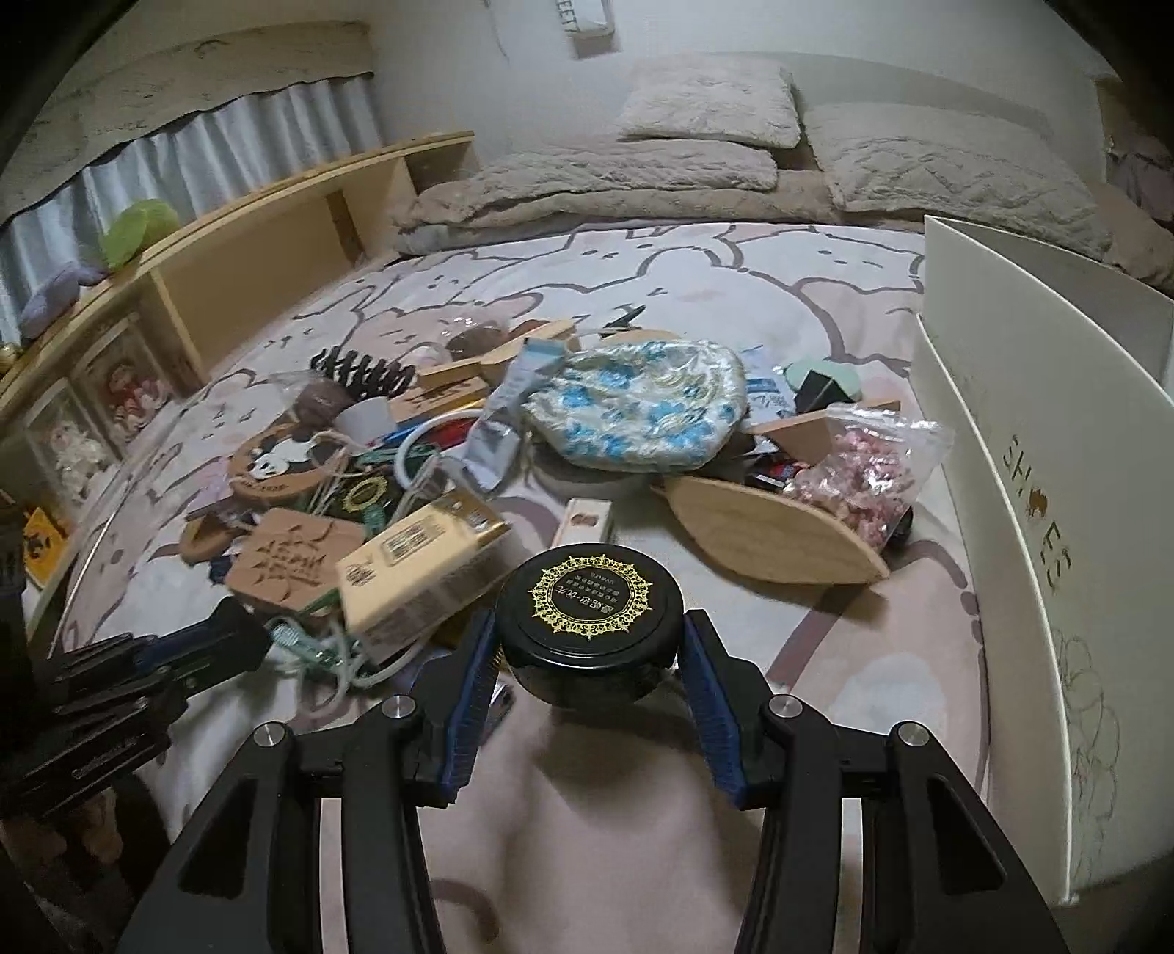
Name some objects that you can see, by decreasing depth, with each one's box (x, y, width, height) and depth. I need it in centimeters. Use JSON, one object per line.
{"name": "black spiral hair clip", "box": [310, 346, 105, 55], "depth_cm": 32.7}
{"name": "panda wooden disc", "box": [228, 423, 113, 83], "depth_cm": 26.5}
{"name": "brown wooden coaster", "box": [225, 508, 140, 105], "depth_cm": 20.4}
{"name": "blue floral fabric pouch", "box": [523, 341, 225, 132], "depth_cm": 20.2}
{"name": "small white box", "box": [551, 498, 61, 50], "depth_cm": 18.9}
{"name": "wooden leaf-shaped tray", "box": [666, 477, 223, 107], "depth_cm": 16.3}
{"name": "yellow rectangular box", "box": [337, 489, 192, 174], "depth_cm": 15.7}
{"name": "plastic bag of pink beads", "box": [783, 405, 170, 146], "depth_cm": 15.4}

